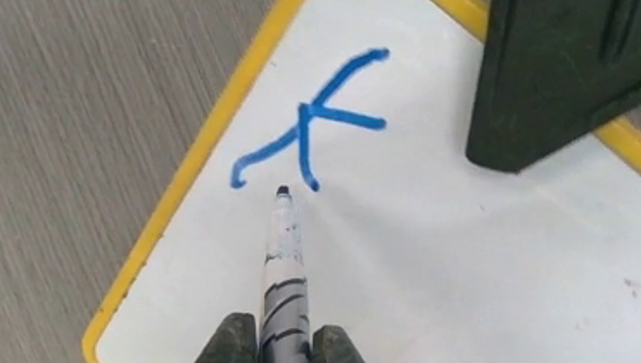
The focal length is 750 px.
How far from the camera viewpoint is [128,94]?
1.086ft

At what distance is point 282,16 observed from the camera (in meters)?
0.185

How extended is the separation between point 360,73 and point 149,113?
170mm

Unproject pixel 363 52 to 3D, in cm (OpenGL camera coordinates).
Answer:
(1.0, 3.0, -18.0)

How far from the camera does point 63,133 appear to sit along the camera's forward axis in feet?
1.063

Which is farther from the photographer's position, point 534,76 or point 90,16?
point 90,16

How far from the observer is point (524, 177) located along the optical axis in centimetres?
17.5

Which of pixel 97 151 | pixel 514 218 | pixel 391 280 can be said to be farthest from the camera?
pixel 97 151

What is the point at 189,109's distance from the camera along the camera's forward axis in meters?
0.334

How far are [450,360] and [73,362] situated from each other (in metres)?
0.176

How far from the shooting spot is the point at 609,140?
16.3cm

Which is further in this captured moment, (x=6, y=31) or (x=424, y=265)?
(x=6, y=31)

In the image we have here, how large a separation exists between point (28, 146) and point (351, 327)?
0.180m

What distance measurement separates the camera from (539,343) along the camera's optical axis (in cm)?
19.1

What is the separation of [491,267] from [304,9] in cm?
7.8

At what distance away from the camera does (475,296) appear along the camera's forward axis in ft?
0.637

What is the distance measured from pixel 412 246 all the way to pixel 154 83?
178 mm

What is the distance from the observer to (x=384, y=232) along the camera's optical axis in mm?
199

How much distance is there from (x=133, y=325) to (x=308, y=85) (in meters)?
0.120

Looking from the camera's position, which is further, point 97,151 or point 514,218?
point 97,151

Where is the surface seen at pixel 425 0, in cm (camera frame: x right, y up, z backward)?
(2.3, 3.9, -16.8)

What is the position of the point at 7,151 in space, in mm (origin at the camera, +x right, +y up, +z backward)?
(-134, 13, -319)

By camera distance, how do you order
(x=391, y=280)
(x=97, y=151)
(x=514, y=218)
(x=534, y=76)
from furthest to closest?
(x=97, y=151) > (x=391, y=280) > (x=514, y=218) > (x=534, y=76)
